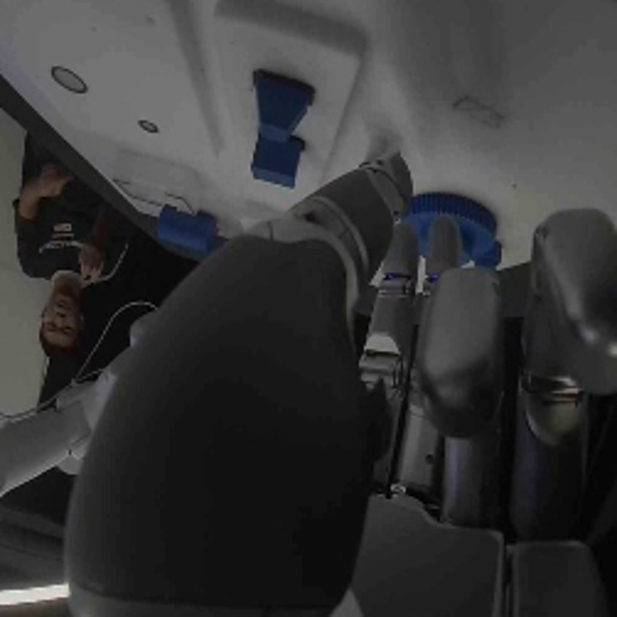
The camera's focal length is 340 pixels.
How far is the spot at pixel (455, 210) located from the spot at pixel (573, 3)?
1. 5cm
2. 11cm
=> 2. 11cm
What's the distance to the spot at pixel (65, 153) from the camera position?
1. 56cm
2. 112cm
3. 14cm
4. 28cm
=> 4. 28cm
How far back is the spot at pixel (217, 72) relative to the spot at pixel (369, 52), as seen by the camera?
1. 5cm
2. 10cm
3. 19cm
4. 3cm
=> 4. 3cm
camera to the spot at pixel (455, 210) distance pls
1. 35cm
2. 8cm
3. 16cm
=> 3. 16cm
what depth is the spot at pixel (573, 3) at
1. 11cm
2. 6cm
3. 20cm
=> 2. 6cm
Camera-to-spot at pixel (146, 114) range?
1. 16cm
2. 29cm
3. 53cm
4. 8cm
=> 1. 16cm
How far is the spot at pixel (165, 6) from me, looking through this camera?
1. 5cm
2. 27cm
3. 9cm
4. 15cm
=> 3. 9cm
